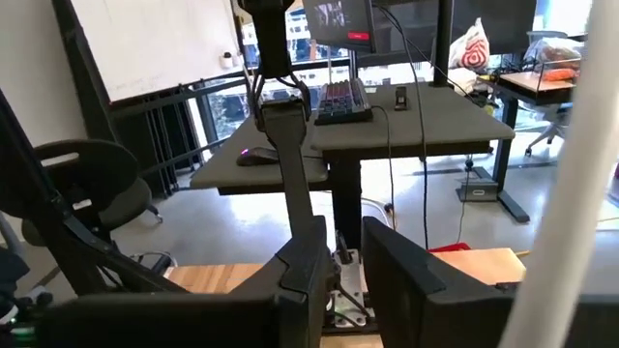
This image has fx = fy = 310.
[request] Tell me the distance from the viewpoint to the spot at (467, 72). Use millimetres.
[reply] Roughly 2519 millimetres.
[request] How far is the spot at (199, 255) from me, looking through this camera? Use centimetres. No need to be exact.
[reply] The depth is 191 centimetres.
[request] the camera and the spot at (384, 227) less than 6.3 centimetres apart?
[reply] no
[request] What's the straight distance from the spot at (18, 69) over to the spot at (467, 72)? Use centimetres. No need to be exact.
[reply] My estimate is 320 centimetres.
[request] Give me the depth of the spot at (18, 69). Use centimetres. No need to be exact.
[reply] 199 centimetres from the camera.
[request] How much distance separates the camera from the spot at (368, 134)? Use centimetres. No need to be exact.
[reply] Somewhere near 75 centimetres.
